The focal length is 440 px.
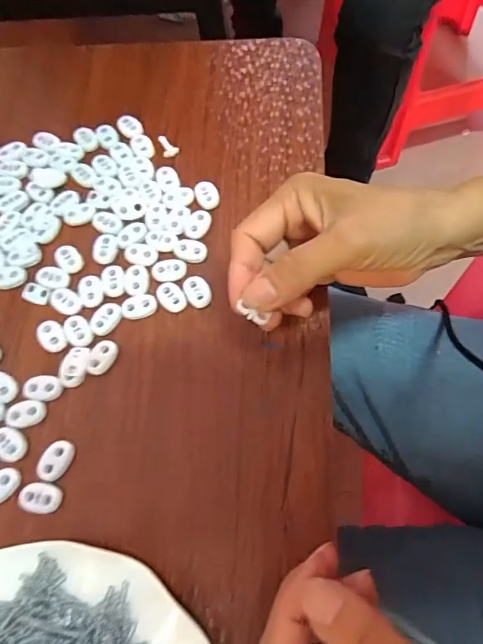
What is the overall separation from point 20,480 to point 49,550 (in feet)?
0.164

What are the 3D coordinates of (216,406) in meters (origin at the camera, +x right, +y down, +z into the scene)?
(-0.014, 0.051, 0.274)

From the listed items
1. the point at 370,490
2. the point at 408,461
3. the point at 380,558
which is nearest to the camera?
the point at 380,558

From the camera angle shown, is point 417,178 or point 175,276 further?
point 417,178

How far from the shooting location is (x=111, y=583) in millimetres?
228

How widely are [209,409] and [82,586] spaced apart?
108 millimetres

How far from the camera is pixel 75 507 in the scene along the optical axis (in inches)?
10.28

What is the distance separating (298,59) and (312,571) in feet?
1.235

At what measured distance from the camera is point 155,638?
21.5cm

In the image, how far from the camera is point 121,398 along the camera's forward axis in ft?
0.926

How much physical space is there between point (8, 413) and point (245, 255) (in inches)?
6.83

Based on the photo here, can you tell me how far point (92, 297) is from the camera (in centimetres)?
30.3

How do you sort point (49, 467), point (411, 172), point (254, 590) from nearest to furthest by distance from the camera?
1. point (254, 590)
2. point (49, 467)
3. point (411, 172)

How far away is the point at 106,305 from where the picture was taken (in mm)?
299

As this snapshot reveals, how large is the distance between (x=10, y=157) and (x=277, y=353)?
260mm

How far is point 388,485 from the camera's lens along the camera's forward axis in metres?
0.451

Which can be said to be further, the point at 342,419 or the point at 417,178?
the point at 417,178

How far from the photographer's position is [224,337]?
28.6cm

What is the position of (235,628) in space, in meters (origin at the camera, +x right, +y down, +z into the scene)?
(-0.002, 0.156, 0.229)

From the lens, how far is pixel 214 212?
0.321 metres

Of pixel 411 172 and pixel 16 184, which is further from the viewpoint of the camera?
pixel 411 172

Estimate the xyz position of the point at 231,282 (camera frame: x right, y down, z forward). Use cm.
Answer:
(-0.4, -2.2, 23.9)

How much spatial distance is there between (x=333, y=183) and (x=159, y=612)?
232 mm
